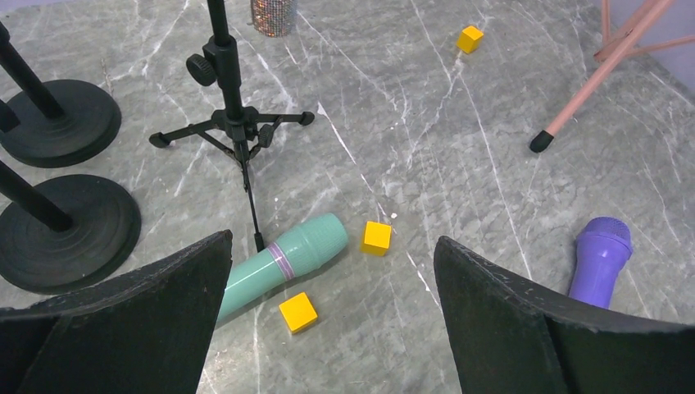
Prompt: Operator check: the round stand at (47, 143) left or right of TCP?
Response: left

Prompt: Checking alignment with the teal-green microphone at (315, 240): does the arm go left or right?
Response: left

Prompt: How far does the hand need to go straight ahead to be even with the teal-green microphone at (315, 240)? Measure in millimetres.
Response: 91 mm

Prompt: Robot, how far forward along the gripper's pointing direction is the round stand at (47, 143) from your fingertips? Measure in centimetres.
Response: 18.1 cm

